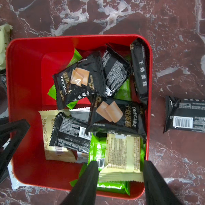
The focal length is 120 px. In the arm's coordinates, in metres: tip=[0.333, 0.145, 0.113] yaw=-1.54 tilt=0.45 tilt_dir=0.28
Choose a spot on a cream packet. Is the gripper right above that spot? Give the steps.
Cream packet: at (123, 154)
Going straight down, the gripper lands at: (125, 142)
Gap right in the image ≈ -0.002 m
Gap up in the image ≈ -0.012 m
Image right, in the arm's axes = (cos(yaw), sin(yaw)) = (cos(-1.54), sin(-1.54)) = (0.031, -1.000)
Image up, in the arm's axes = (-sin(yaw), cos(yaw)) = (1.000, 0.031)
Move = gap right × image right + gap up × image up = -0.002 × (0.031, -1.000) + (-0.012) × (1.000, 0.031) = (-0.012, 0.002) m
Target = tip + move = (0.333, 0.145) + (-0.012, 0.002) = (0.321, 0.147) m
Distance to move = √((-0.012)² + 0.002²) = 0.012 m
Lined up (within 0.02 m)? 0.012 < 0.02, so yes
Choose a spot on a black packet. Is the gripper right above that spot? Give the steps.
Black packet: at (195, 115)
Going straight down, the gripper lands at: (125, 142)
Gap right in the image ≈ 0.098 m
Gap up in the image ≈ 0.030 m
Image right, in the arm's axes = (cos(yaw), sin(yaw)) = (cos(-1.54), sin(-1.54)) = (0.031, -1.000)
Image up, in the arm's axes = (-sin(yaw), cos(yaw)) = (1.000, 0.031)
Move = gap right × image right + gap up × image up = 0.098 × (0.031, -1.000) + 0.030 × (1.000, 0.031) = (0.033, -0.097) m
Target = tip + move = (0.333, 0.145) + (0.033, -0.097) = (0.366, 0.048) m
Distance to move = √(0.033² + (-0.097)²) = 0.102 m
Lined up (within 0.02 m)? 0.102 ≥ 0.02, so no
